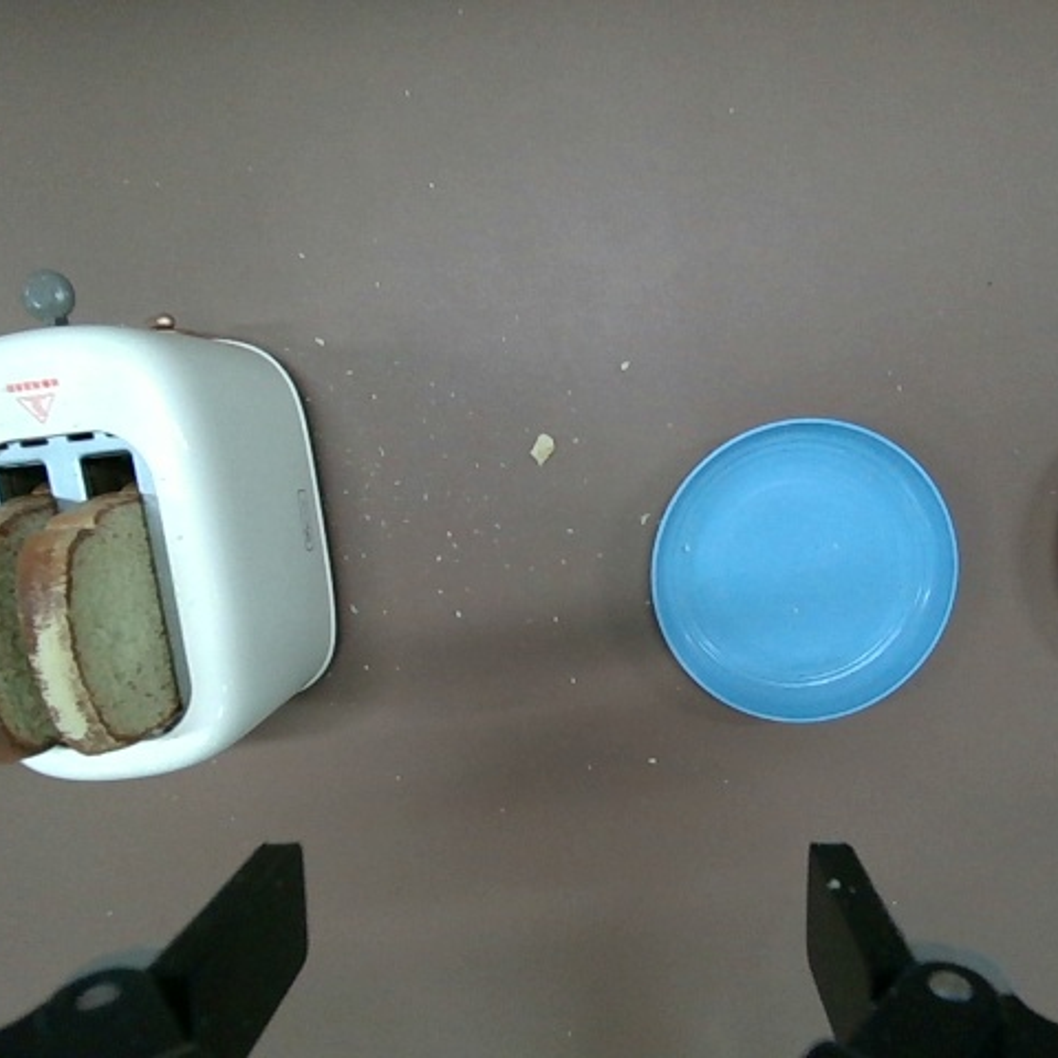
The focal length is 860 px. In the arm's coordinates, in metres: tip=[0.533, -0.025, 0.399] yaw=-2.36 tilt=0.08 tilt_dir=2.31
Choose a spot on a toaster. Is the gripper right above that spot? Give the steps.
Toaster: pixel (234, 532)
Spot straight below the gripper: (599, 532)
Error right in the picture ≈ -0.180 m
Error up in the picture ≈ 0.025 m
Picture right, in the arm's axes = (cos(yaw), sin(yaw)) = (cos(-2.36), sin(-2.36)) = (-0.710, -0.704)
Picture up, in the arm's axes = (-sin(yaw), cos(yaw)) = (0.704, -0.710)
Move = error right · picture right + error up · picture up = -0.180 · (-0.710, -0.704) + 0.025 · (0.704, -0.710) = (0.145, 0.109) m
New position = tip + move = (0.533, -0.025) + (0.145, 0.109) = (0.678, 0.084) m
Length of the move = √(0.145² + 0.109²) = 0.181 m
Lined up (within 0.02 m)? 0.181 ≥ 0.02, so no
